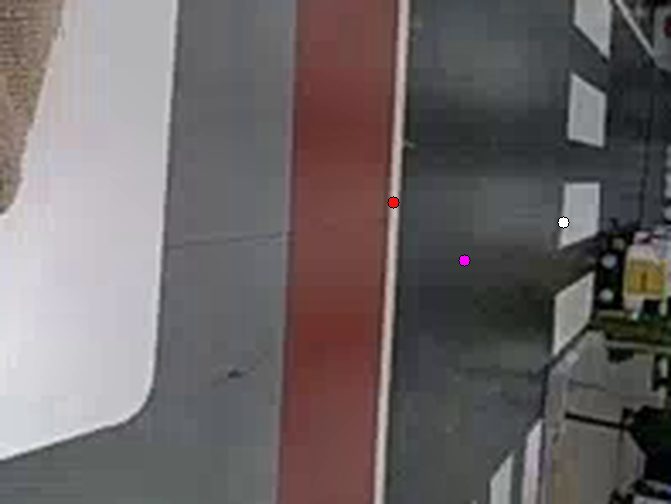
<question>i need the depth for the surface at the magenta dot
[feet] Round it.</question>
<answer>14</answer>
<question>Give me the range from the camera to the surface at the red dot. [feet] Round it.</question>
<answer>10</answer>
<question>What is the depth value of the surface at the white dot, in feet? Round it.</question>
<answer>22</answer>
